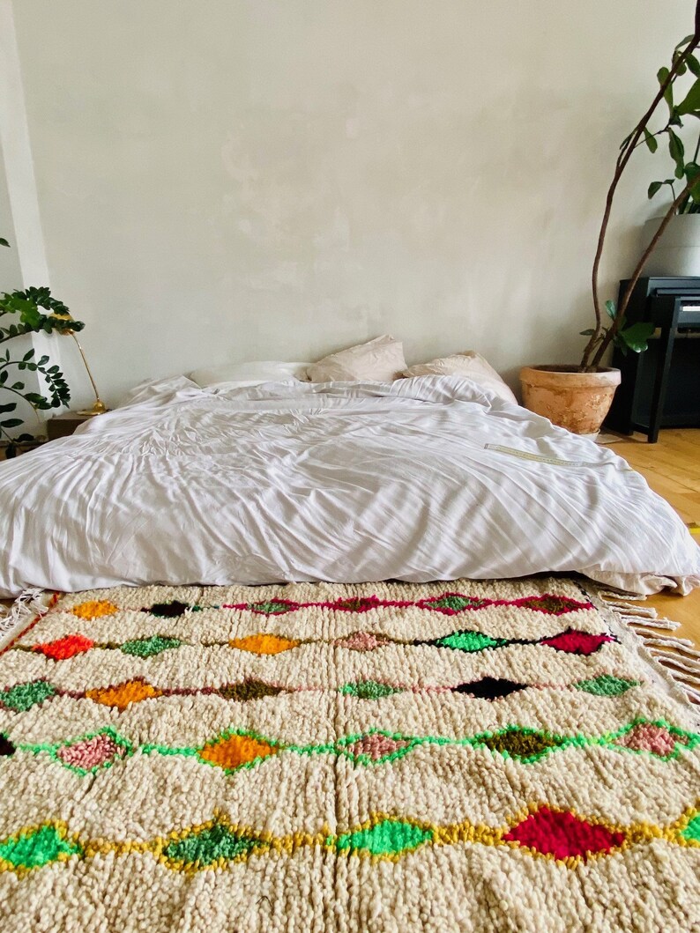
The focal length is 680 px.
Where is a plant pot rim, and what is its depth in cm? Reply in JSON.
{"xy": [569, 377], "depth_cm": 317.4}
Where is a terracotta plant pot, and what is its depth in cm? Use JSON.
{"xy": [569, 396], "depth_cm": 320.4}
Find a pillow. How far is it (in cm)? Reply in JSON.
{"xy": [249, 373], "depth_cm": 322.1}
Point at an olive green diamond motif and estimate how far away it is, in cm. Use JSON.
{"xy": [210, 847], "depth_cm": 104.0}
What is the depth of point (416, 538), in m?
1.718
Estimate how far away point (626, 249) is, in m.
3.596
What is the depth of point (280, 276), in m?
3.447
